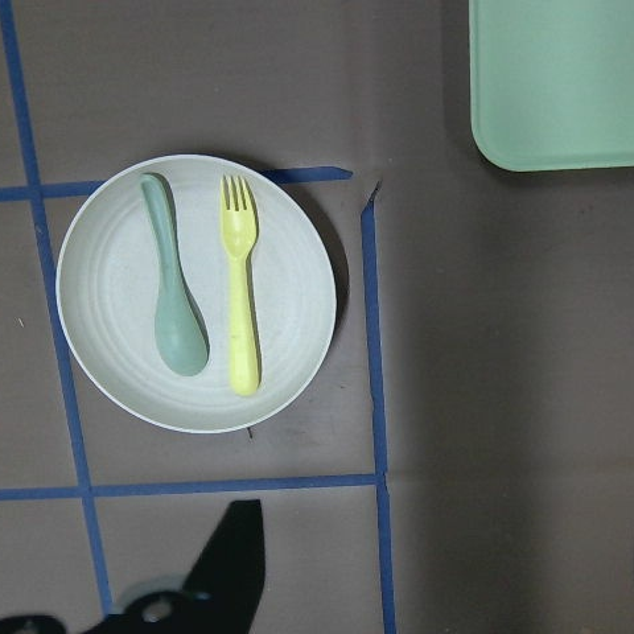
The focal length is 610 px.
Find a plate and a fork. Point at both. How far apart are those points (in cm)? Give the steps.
Plate: pixel (108, 276), depth: about 45.0 cm
Fork: pixel (238, 208), depth: about 42.9 cm
Difference across the image: about 11.1 cm
Depth difference = 45.0 - 42.9 = 2.1 cm
Distance = sqrt(difference across the image^2 + depth difference^2) = sqrt(11.1^2 + 2.1^2) = 11.3 cm
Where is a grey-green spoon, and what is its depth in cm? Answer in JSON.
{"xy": [178, 336], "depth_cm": 45.5}
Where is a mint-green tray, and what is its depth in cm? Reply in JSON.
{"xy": [584, 82], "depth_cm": 42.1}
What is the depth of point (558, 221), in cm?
44.2
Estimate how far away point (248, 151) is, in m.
0.434
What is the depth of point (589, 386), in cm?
46.6
